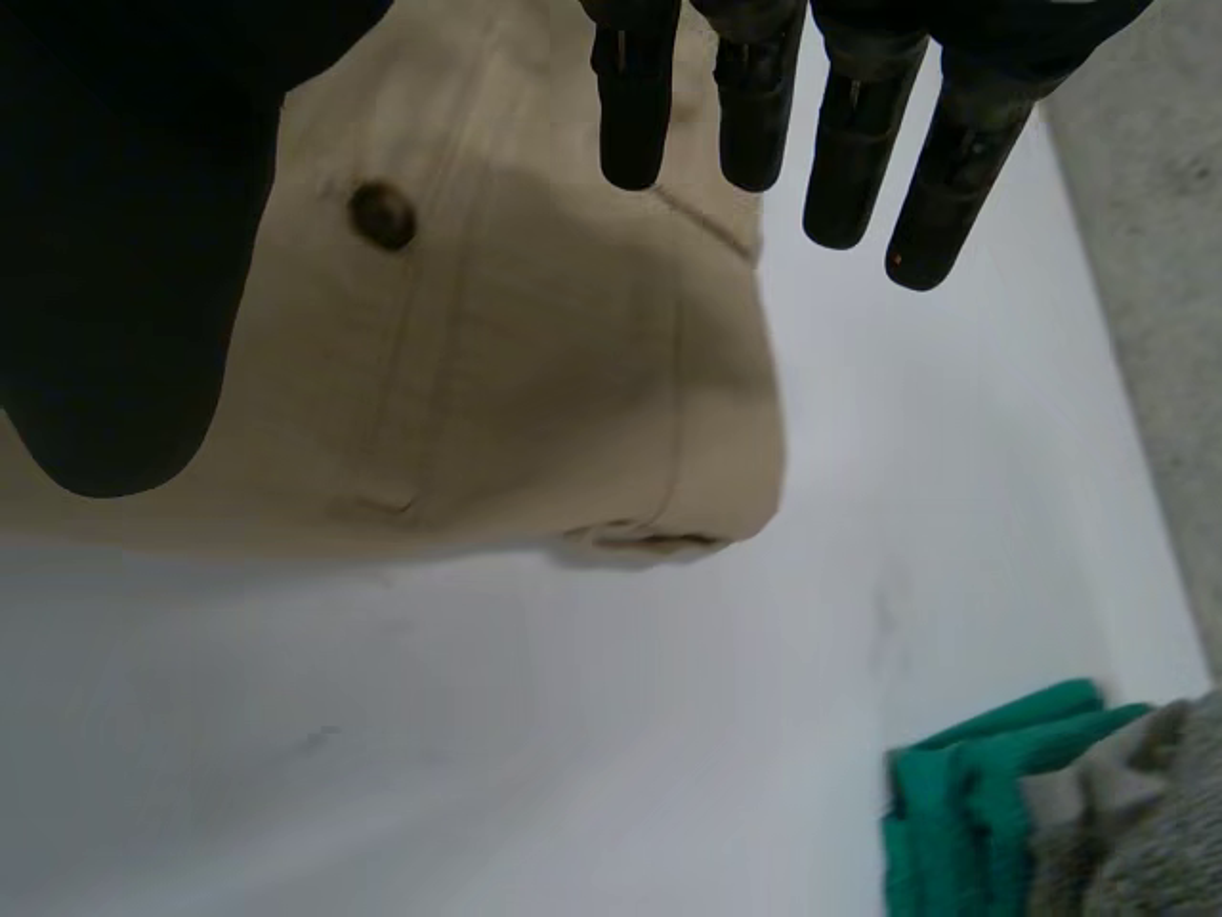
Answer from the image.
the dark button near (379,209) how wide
~16 millimeters
